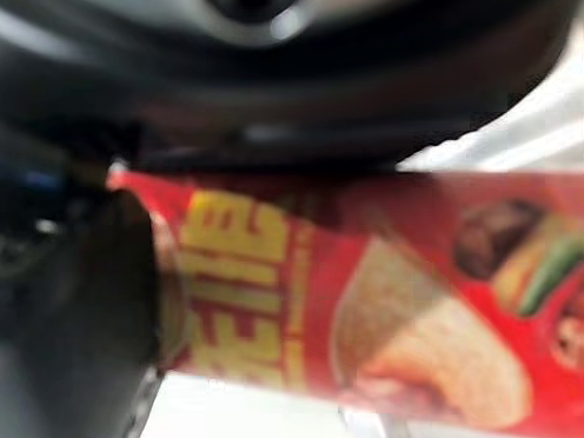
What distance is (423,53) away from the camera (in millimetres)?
55

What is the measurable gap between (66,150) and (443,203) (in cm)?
7.7

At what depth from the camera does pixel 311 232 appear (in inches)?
3.31

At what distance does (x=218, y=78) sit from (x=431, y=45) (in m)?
0.03

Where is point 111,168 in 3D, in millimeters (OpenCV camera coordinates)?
(-36, -10, 70)

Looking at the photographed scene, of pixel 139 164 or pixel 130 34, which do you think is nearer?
pixel 130 34

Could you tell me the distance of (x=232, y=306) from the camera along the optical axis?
0.08m

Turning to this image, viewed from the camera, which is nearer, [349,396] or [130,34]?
[130,34]

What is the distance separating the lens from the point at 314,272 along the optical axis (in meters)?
0.08

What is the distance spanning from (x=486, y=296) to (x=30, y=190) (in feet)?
0.30

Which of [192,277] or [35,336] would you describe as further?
[192,277]

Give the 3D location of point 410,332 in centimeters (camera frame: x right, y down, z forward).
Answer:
(2.6, 2.5, 7.6)

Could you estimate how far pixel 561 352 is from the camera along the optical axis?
7.1 cm

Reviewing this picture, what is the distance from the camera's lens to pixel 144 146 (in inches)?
2.70

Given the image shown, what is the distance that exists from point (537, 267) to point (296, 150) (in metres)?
0.06

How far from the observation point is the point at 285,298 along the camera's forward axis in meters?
0.08

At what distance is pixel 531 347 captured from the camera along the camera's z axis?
0.07m

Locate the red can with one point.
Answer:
[400,298]
